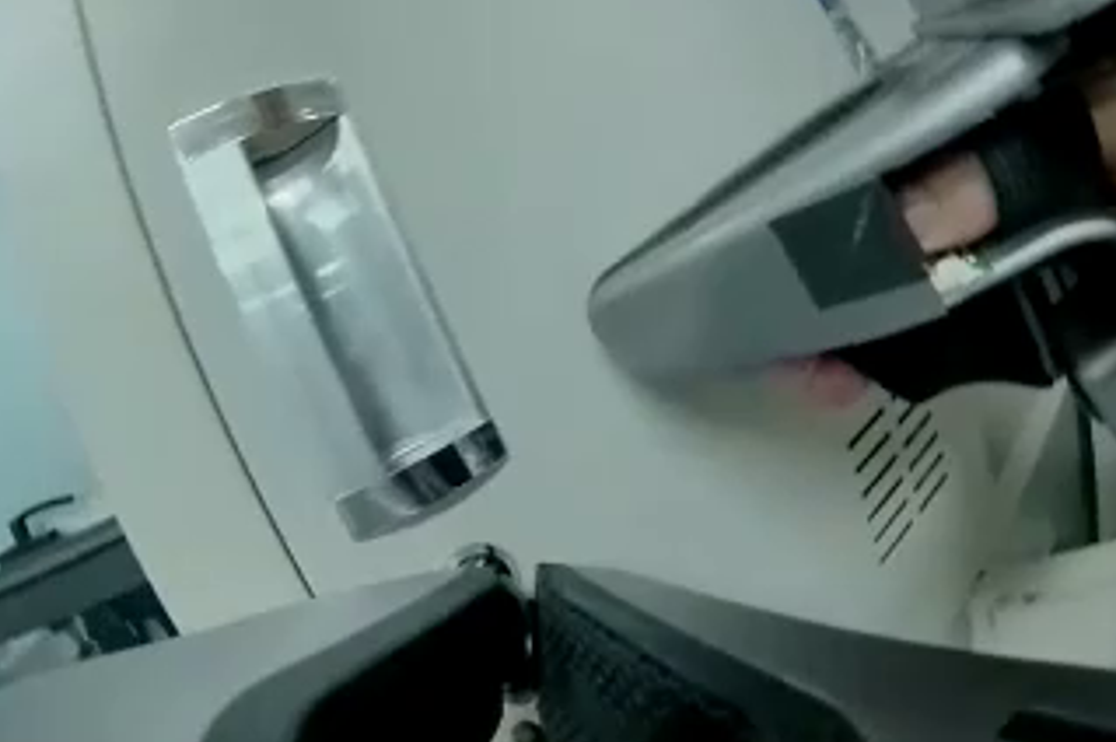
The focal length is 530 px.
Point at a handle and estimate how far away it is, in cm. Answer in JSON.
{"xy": [348, 295], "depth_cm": 11.8}
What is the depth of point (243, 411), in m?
0.105
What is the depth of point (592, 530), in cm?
13.3
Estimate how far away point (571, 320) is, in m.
0.139
